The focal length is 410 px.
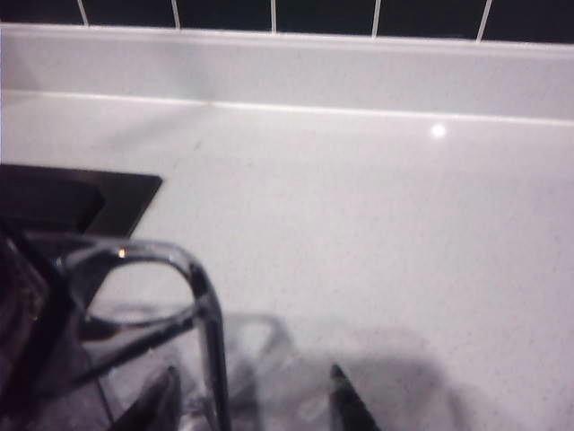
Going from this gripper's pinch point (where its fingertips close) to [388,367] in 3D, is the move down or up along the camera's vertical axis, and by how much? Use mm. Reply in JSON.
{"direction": "down", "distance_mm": 28}

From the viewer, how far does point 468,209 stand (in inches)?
9.80

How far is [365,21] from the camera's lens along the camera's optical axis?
0.30m

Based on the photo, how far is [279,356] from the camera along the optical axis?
17.7 centimetres

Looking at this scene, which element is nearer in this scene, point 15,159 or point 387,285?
point 387,285

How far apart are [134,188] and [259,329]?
13.2 cm

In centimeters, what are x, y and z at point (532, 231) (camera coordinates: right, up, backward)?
(13.7, -1.0, -23.4)

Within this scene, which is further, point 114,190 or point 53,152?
point 53,152

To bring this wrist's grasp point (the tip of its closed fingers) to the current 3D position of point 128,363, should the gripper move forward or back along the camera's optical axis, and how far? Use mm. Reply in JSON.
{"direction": "forward", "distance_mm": 67}

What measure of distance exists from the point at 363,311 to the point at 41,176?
0.22 metres

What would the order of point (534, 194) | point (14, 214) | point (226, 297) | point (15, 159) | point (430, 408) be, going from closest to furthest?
point (430, 408)
point (226, 297)
point (14, 214)
point (534, 194)
point (15, 159)

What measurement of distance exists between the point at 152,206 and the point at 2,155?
134mm

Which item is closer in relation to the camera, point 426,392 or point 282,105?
point 426,392

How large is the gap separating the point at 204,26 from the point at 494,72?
0.22 m

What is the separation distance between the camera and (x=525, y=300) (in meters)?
0.20

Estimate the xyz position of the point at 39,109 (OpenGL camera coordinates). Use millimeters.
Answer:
(-212, 88, -344)

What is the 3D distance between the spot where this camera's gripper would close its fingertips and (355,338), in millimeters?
97

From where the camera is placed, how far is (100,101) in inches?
13.90

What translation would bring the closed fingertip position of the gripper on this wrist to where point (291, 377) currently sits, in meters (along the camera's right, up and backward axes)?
(0.008, -0.031, -0.074)

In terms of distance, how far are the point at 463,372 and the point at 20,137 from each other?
33.5cm

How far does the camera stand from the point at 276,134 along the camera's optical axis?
31.7 cm

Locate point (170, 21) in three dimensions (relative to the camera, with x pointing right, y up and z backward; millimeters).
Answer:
(-95, 151, -320)

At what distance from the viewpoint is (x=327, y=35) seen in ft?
1.02

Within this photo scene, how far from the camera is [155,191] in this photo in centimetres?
26.0

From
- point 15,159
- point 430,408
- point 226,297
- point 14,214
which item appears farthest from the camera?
point 15,159

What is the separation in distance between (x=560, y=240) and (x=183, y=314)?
0.21 m

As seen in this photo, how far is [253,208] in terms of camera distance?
251 millimetres
